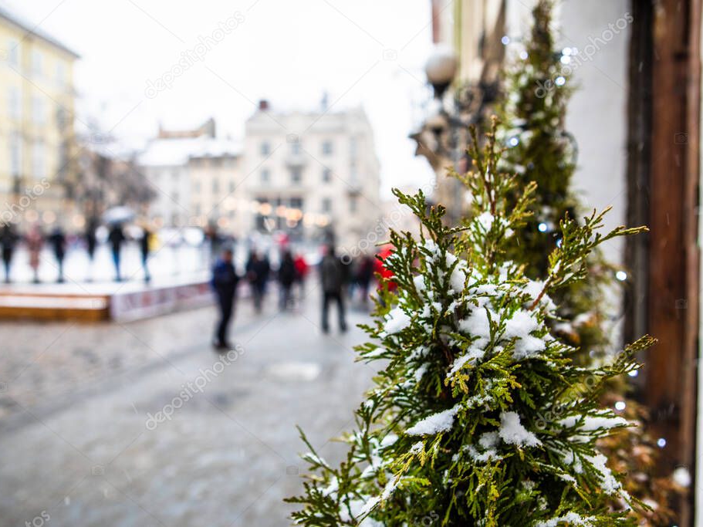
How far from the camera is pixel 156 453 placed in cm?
482

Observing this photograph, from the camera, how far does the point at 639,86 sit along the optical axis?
4545mm

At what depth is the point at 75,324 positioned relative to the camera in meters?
12.0

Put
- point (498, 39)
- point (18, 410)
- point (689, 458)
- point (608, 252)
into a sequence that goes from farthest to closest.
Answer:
point (498, 39) > point (18, 410) > point (608, 252) > point (689, 458)

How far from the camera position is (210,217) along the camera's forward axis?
1601 inches

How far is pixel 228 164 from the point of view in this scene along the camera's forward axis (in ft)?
184

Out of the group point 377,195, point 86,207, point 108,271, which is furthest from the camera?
point 377,195

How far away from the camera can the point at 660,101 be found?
439 centimetres

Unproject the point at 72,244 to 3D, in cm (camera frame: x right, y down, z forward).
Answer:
(-2164, -150, 3994)

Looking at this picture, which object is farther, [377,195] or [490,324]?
[377,195]

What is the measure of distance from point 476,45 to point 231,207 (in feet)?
115

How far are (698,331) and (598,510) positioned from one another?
6.66 ft

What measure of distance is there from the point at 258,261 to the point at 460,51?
954 centimetres

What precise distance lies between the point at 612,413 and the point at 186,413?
5.38m

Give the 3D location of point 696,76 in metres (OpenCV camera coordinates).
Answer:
(1.90, -1.03, 2.86)

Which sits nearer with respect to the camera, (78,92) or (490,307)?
(490,307)

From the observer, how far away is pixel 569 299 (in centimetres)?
270

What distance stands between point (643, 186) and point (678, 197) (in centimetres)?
34

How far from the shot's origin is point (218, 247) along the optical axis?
22.5m

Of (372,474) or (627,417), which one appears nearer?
(372,474)

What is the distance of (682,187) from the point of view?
425 centimetres

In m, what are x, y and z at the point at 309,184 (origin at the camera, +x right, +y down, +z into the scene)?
(-4.88, -9.21, 60.31)

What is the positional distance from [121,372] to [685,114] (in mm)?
7666
